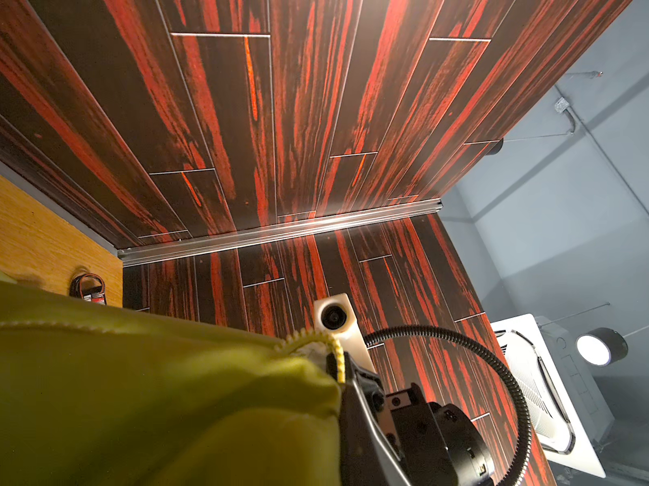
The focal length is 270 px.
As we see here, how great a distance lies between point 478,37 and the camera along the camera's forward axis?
1.328 feet

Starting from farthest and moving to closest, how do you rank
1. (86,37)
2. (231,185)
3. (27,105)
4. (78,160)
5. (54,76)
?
(231,185) > (78,160) > (27,105) > (54,76) > (86,37)

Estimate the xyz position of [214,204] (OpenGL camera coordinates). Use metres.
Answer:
(-0.245, 0.080, -0.624)

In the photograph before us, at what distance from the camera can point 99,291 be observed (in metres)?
0.519

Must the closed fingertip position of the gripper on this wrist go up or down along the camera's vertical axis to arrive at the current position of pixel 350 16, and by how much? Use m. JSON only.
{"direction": "up", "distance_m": 0.313}

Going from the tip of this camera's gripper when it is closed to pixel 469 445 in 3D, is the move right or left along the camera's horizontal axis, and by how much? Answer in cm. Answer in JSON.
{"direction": "right", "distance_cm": 12.0}

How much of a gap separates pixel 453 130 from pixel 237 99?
44.9 centimetres

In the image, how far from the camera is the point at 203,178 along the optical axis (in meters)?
0.537

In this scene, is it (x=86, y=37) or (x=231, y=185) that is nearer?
(x=86, y=37)

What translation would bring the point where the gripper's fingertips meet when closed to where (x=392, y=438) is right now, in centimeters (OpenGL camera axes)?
(3.8, -5.9, -6.9)

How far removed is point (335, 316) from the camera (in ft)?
0.777

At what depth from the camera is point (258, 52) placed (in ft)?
1.152

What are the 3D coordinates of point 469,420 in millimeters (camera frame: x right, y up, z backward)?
(129, -148, -235)

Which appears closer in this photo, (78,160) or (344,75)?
(344,75)

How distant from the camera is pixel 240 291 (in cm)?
73.4

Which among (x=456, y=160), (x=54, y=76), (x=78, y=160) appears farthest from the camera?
(x=456, y=160)

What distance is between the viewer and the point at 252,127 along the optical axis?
45.4 centimetres

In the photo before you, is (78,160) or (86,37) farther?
(78,160)

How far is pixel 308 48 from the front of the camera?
14.25 inches

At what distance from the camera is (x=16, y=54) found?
305 mm

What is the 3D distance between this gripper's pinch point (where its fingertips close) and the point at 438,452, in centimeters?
11.9

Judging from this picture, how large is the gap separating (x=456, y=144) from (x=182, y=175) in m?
0.598

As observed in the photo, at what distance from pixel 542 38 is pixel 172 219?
774 mm

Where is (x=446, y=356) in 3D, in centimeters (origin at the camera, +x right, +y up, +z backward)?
(33.8, -29.3, -73.6)

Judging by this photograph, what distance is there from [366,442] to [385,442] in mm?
14

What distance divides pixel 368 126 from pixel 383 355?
0.531 meters

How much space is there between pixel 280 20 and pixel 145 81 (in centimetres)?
18.4
